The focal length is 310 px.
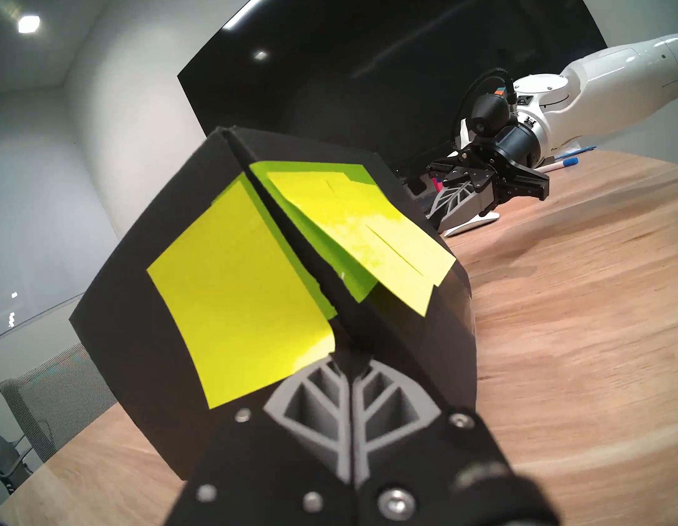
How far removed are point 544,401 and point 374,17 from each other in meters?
1.315

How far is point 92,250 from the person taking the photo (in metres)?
2.123

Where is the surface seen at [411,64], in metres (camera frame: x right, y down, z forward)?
(0.257, -0.718, 1.039)

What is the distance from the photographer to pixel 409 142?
1.140 m

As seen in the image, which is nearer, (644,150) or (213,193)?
(213,193)

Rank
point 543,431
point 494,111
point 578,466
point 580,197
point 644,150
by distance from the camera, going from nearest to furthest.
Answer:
1. point 578,466
2. point 543,431
3. point 494,111
4. point 580,197
5. point 644,150

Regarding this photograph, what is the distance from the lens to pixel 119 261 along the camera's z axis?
14.6 centimetres

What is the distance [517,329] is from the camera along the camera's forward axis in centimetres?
22.5

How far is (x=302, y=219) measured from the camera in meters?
0.109

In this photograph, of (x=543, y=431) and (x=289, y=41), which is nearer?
(x=543, y=431)

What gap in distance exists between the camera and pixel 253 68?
1278 millimetres

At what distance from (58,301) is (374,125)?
2292mm

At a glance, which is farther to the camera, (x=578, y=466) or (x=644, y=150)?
(x=644, y=150)

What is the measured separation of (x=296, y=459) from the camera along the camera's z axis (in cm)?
6.0

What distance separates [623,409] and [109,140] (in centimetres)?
279.6

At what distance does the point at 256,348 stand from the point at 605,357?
0.196 m

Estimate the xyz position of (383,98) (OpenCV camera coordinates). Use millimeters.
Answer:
(167, -625, 1118)

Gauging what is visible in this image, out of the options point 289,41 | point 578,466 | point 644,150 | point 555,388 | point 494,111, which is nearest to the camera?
point 578,466

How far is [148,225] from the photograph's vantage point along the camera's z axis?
133 mm

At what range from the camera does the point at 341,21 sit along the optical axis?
1075 mm

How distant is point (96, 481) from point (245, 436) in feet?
1.350

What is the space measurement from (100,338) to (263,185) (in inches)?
5.89

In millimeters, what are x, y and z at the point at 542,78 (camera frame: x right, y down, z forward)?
(264, -243, 347)
